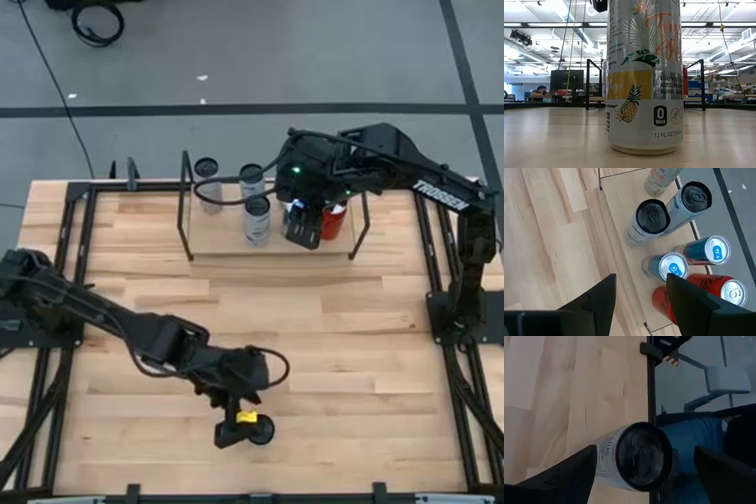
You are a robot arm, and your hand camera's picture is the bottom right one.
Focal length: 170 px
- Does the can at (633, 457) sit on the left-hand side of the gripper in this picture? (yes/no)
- yes
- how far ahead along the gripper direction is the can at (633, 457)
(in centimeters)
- The remaining forward travel before the fingers are even with the can at (633, 457) is 2.3 centimeters.
